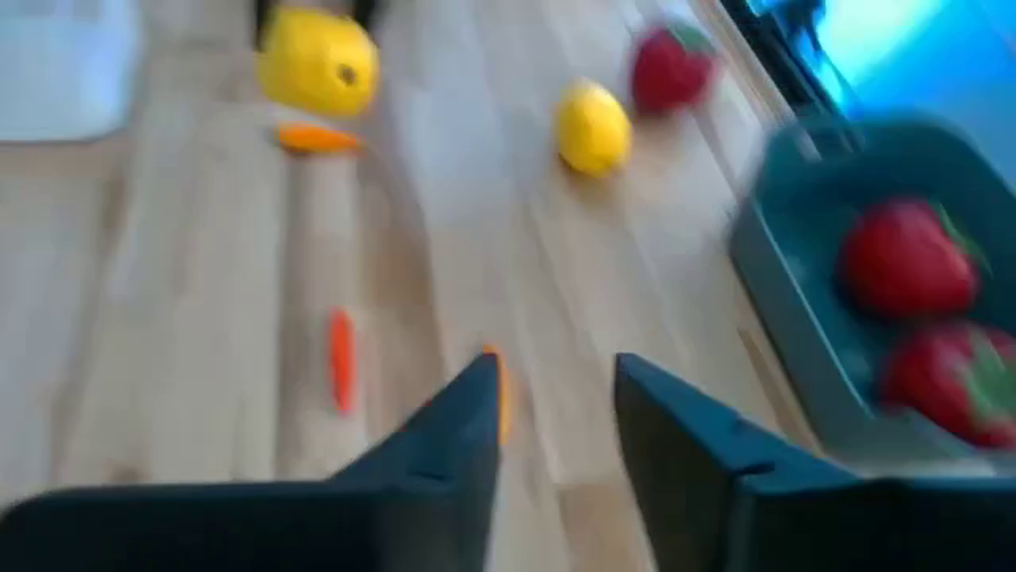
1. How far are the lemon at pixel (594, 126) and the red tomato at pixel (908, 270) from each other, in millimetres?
Roughly 202 millimetres
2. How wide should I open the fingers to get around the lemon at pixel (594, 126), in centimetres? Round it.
Roughly 5 centimetres
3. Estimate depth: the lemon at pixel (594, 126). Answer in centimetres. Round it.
Roughly 34 centimetres
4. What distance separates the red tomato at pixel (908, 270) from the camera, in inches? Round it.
Roughly 11 inches
